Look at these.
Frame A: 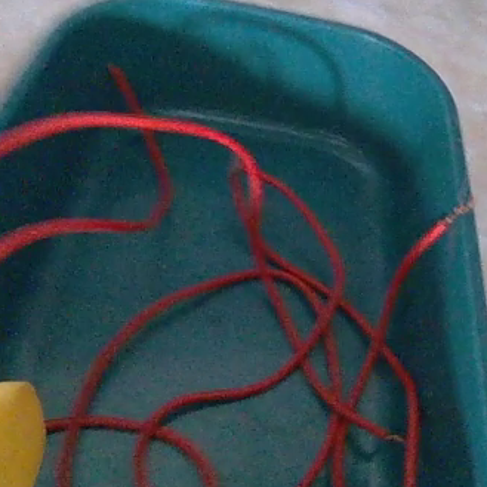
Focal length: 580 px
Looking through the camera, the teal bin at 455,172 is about 21.3 cm away.
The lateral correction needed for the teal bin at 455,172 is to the right.
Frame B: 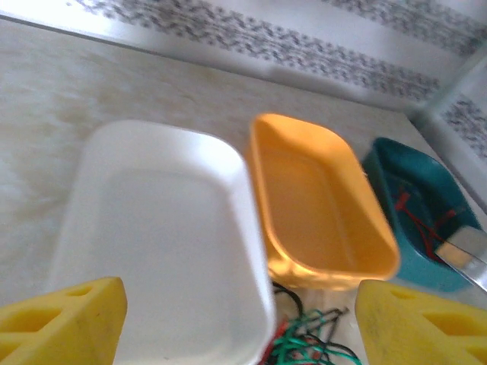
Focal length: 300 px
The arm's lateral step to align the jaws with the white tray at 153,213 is 9.5 cm left.
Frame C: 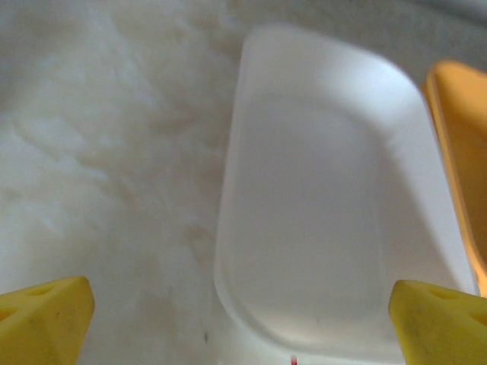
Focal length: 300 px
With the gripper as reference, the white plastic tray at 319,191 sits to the right.
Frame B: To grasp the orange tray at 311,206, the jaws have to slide right.
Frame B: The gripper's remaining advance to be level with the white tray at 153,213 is 21.0 cm.
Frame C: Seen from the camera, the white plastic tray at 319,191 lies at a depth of 25.9 cm.
